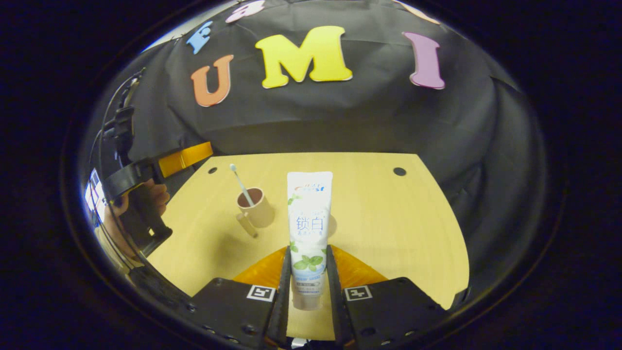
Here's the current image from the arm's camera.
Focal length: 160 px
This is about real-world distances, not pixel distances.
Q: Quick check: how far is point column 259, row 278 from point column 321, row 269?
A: That's roughly 0.055 meters.
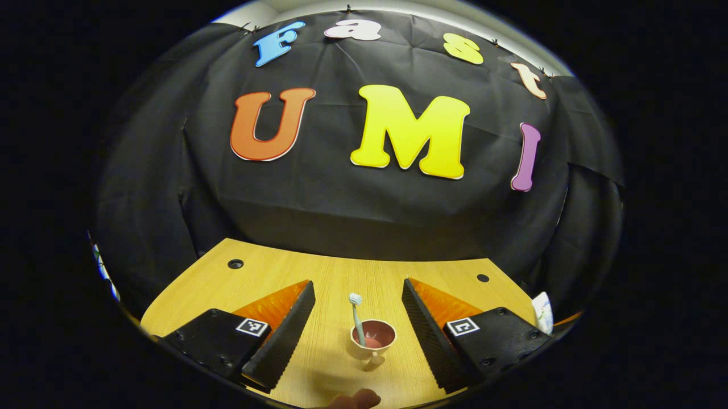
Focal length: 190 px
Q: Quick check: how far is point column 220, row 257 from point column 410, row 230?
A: That's roughly 0.607 meters.
